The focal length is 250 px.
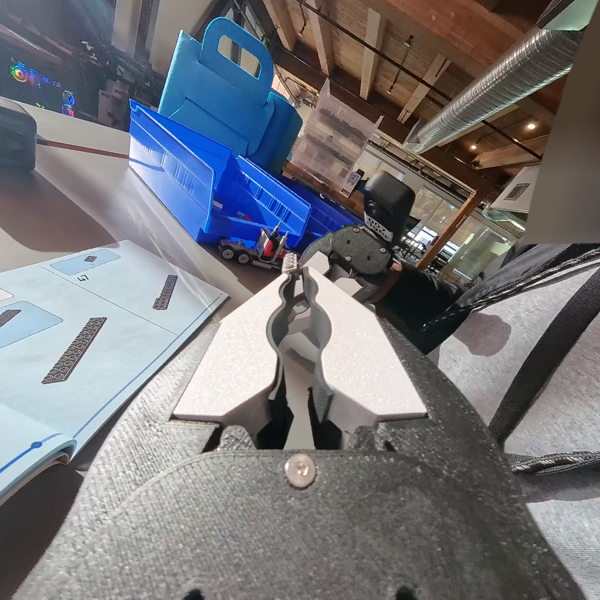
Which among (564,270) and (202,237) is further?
(202,237)

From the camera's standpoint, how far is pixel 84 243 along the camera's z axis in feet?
0.798

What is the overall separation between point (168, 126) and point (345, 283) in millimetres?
485

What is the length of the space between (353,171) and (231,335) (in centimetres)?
188.5

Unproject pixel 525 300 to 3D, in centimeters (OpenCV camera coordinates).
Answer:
(21.2, 0.1, 23.7)

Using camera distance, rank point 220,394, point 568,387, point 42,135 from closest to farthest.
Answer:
point 220,394 → point 568,387 → point 42,135

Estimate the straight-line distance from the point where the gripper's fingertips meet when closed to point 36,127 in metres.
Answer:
0.351

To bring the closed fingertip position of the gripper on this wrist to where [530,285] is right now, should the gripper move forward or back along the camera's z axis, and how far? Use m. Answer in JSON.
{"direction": "forward", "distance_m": 0.091}

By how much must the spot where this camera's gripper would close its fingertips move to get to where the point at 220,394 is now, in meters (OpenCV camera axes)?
(-0.022, 0.042, -0.083)

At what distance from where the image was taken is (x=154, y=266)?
0.268 meters

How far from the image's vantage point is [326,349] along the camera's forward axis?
0.083 metres

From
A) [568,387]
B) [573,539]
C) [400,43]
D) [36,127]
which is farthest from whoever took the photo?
[400,43]

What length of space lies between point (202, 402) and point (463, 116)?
4.732 metres

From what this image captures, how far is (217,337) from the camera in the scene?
0.088m

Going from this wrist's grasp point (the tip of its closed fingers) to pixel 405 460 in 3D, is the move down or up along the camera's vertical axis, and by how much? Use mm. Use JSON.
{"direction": "down", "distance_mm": 49}

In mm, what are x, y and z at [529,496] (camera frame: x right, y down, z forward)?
(143, 122, 157)

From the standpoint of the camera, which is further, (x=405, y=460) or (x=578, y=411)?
(x=578, y=411)

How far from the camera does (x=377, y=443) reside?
2.32 inches

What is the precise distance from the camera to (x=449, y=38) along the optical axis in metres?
2.803

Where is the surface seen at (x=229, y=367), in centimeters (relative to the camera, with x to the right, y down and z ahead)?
(-2.1, 2.1, 7.7)

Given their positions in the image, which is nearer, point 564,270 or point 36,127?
point 564,270

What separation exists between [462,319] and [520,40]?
3256mm

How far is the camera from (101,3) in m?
3.099

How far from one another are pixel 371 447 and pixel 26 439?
0.424ft

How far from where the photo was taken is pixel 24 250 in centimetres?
20.1

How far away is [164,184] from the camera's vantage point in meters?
0.396

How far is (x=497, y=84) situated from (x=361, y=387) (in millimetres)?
3749
